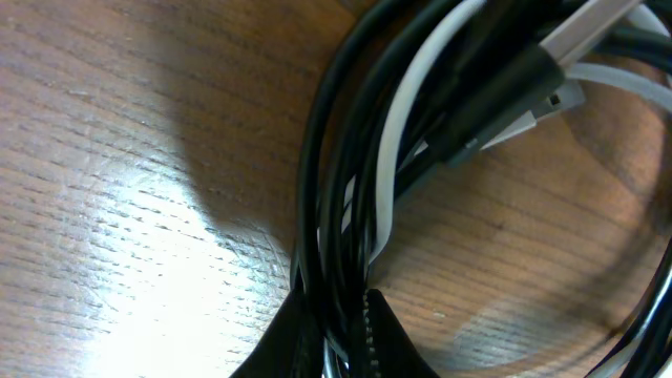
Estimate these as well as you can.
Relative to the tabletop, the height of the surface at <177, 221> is 0.0 inches.
